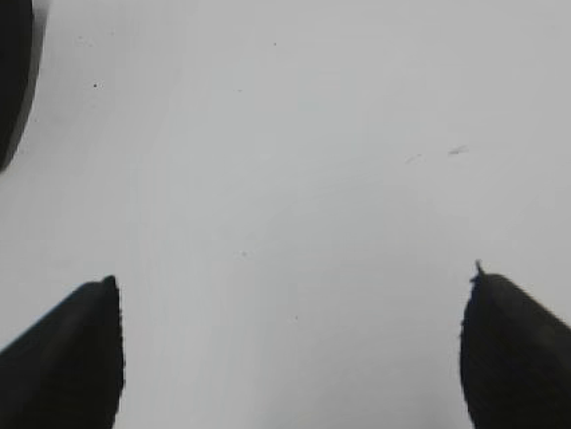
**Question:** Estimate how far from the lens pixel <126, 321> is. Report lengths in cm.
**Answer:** 35.3 centimeters

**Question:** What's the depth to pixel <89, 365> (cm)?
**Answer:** 10.4 centimeters

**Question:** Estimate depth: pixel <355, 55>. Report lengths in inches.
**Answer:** 17.4 inches

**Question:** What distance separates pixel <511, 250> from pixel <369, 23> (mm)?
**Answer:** 194 millimeters

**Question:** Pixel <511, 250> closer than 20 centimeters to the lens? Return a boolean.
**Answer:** false

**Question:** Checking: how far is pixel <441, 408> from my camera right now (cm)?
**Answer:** 31.7 centimeters

